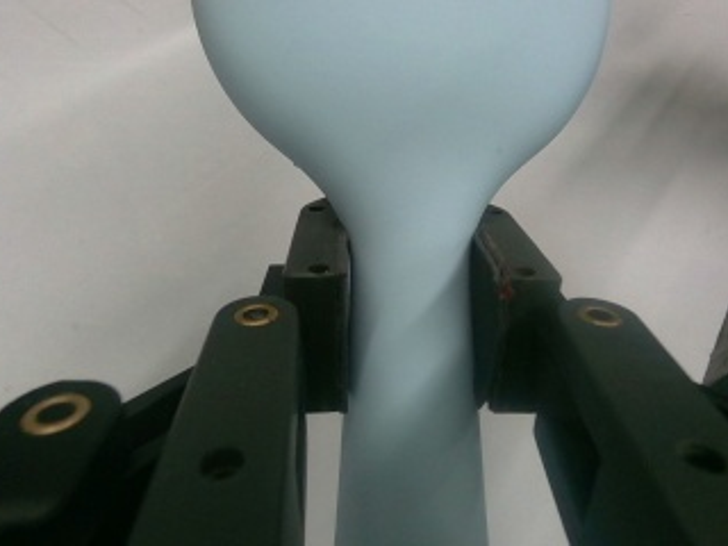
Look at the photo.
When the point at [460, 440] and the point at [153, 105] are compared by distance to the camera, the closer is the point at [460, 440].
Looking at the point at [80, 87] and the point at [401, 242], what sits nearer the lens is the point at [401, 242].
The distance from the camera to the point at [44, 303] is 15.3 cm.
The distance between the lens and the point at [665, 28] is 29.6 cm.
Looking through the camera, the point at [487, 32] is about 7.2 cm away.
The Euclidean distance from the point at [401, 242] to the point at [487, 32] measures 3.5 cm.
